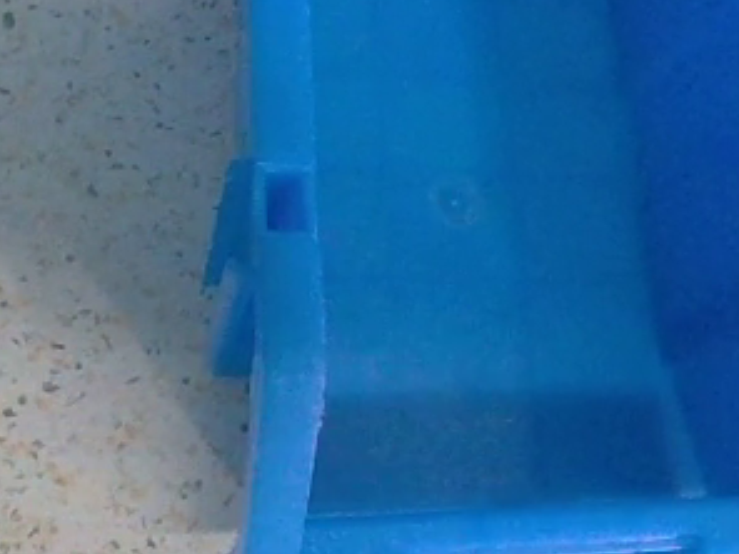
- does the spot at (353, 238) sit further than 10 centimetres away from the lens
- yes
